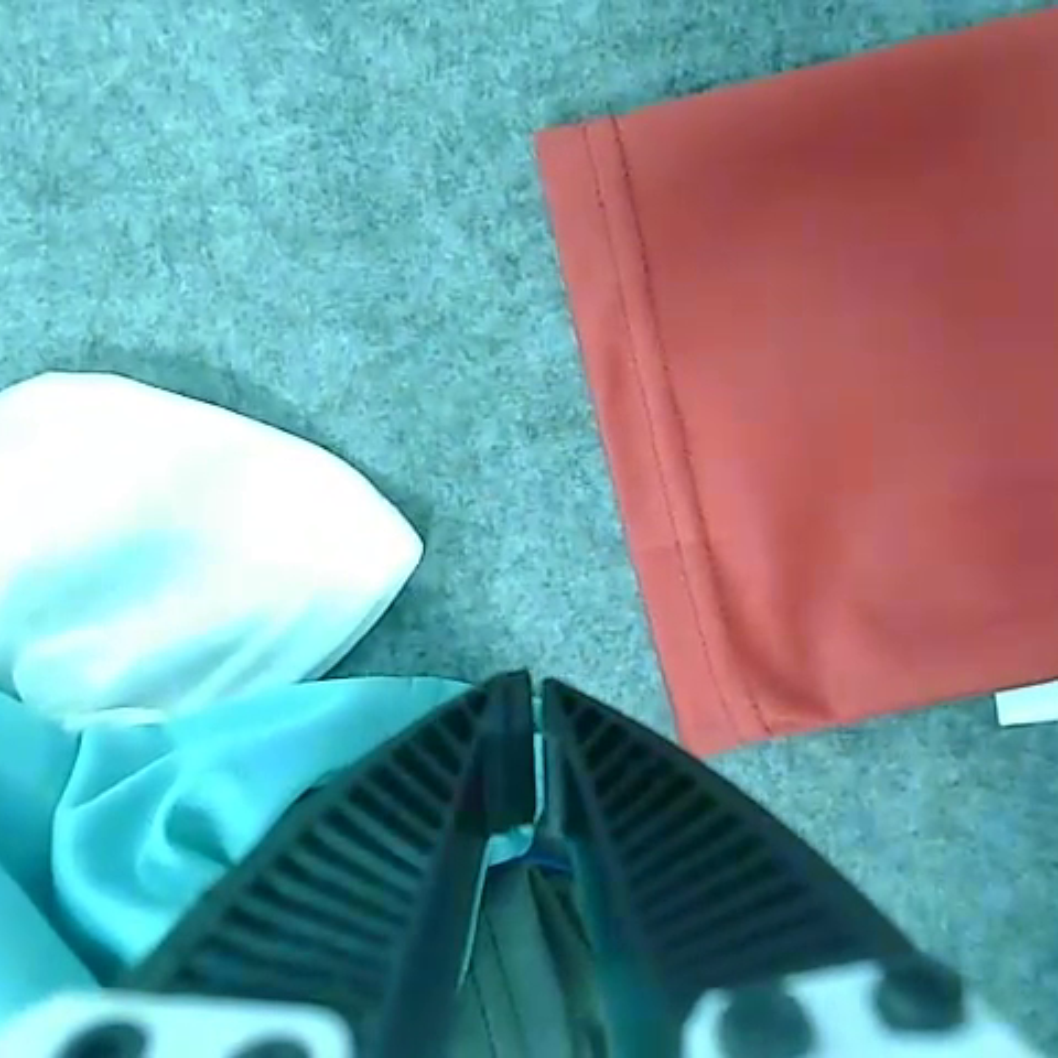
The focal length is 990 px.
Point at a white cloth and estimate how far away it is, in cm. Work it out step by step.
Pixel: (113, 541)
Edge pixels: (155, 391), (155, 708)
Apparent span = 708 - 391 = 317 px
True span ≈ 7.5 cm
Distance from the camera = focal length · true span / apparent span = 990 · 7.5 / 317 = 23.4 cm
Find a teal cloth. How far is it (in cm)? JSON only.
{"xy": [49, 847], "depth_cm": 18.9}
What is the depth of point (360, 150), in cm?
22.9
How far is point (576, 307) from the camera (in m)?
0.229
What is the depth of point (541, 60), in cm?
22.4
